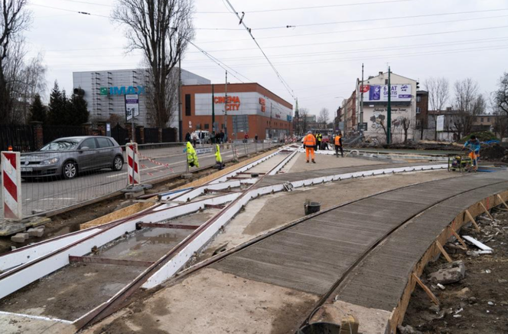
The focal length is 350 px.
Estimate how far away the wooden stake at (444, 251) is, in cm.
575.6
